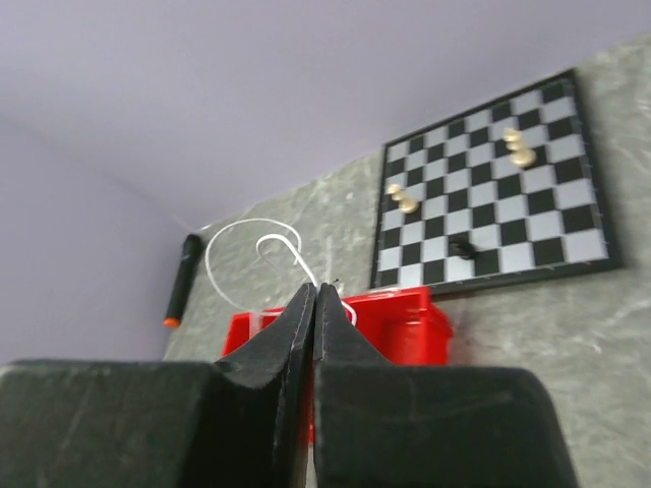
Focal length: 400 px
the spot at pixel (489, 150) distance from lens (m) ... 0.56
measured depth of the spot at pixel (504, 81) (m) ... 0.62
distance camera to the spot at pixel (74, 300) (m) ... 0.83
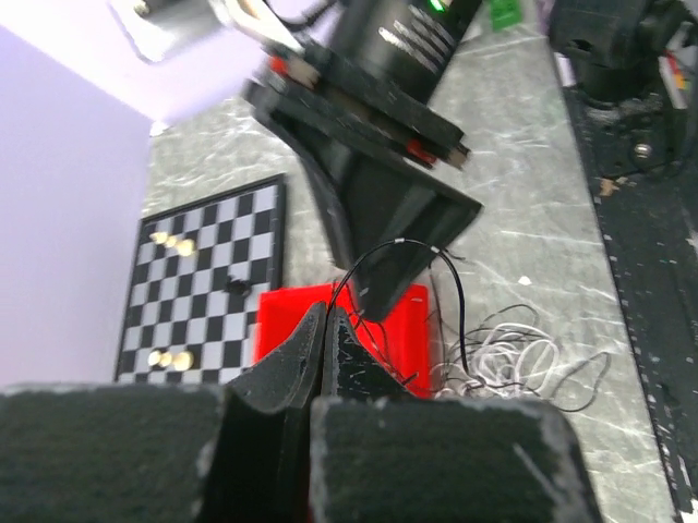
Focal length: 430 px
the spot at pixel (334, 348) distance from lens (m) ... 0.10
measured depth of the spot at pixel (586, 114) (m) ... 0.42
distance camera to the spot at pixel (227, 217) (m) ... 0.63
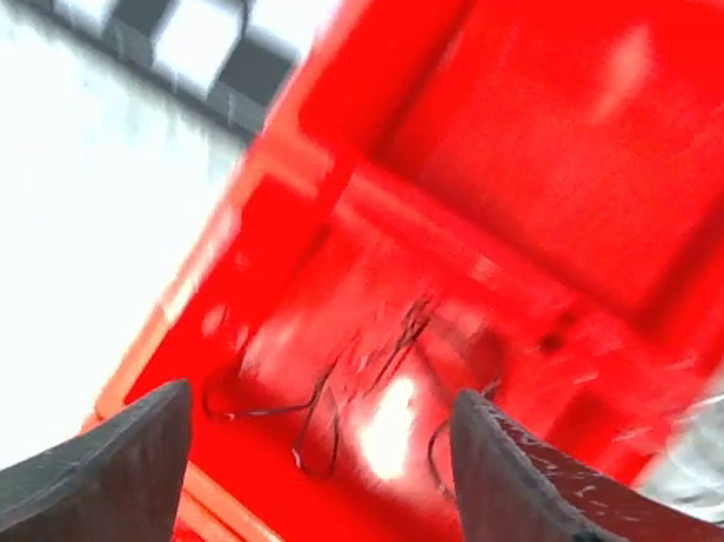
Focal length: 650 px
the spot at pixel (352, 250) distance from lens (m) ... 0.30
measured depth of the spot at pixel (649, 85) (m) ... 0.28
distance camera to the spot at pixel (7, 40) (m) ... 0.37
